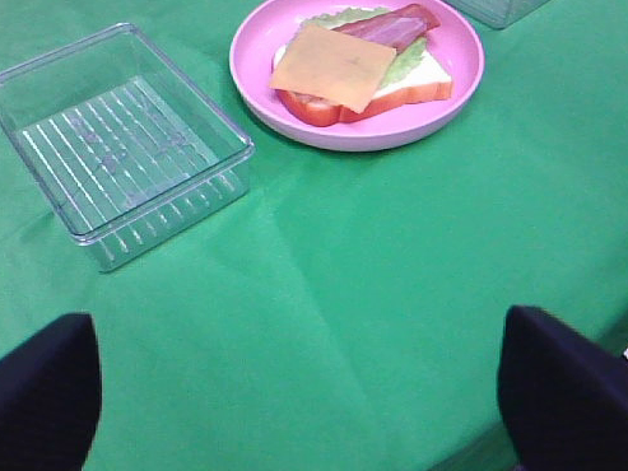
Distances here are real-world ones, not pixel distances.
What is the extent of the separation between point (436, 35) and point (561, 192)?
0.18 meters

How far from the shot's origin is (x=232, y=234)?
442 mm

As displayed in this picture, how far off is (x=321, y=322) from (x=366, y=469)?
0.09 metres

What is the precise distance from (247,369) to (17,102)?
0.29m

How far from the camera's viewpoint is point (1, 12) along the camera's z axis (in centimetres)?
60.9

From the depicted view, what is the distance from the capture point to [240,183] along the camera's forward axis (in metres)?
0.45

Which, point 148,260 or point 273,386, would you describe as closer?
point 273,386

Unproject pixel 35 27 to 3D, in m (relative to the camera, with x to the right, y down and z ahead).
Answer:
(-0.270, -0.202, 0.593)

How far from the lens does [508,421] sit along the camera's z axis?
0.396ft

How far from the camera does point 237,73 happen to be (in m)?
0.51

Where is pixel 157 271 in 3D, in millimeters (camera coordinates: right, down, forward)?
(-106, 24, 425)

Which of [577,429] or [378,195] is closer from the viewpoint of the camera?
[577,429]

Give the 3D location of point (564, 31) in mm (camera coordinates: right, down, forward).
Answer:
(232, -189, 580)

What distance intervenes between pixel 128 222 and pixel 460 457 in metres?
0.24

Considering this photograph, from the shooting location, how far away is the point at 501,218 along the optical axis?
0.45m

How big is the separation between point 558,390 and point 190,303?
33.1 cm

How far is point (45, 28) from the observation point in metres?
0.59

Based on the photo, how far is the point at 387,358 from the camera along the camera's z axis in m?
0.39

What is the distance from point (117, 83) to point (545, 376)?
0.51 meters

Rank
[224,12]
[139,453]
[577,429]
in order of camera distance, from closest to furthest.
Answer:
[577,429] → [139,453] → [224,12]

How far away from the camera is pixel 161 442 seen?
0.36 m

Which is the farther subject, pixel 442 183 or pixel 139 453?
pixel 442 183

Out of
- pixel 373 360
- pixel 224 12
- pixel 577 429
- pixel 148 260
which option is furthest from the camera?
pixel 224 12
